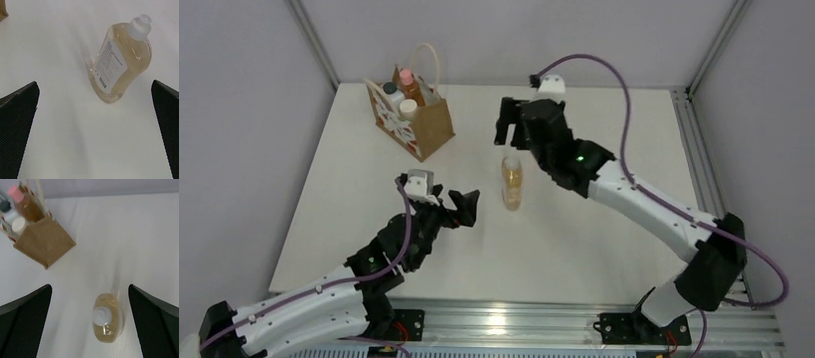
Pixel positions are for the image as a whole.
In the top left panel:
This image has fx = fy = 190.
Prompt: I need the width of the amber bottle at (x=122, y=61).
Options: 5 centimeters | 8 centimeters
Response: 8 centimeters

